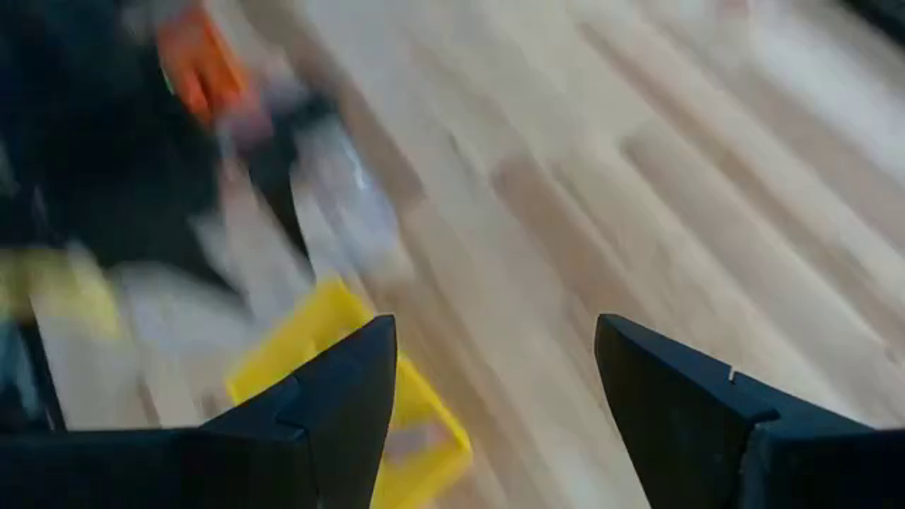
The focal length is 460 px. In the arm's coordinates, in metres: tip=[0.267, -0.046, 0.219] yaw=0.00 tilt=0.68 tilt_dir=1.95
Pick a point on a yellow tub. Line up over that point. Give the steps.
Yellow tub: at (331, 316)
Spot straight below the gripper: (572, 365)
Error right in the picture ≈ -0.170 m
Error up in the picture ≈ 0.035 m
Picture right, in the arm's axes = (cos(yaw), sin(yaw)) = (cos(0.00), sin(0.00)) = (1.000, 0.000)
Picture up, in the arm's axes = (-sin(yaw), cos(yaw)) = (0.000, 1.000)
Move = error right · picture right + error up · picture up = -0.170 · (1.000, 0.000) + 0.035 · (0.000, 1.000) = (-0.170, 0.035) m
Goal = tip + move = (0.267, -0.046) + (-0.170, 0.035) = (0.097, -0.011) m
Distance to move = √((-0.170)² + 0.035²) = 0.174 m
Lined up before the move (within 0.02 m)? 0.174 ≥ 0.02, so no
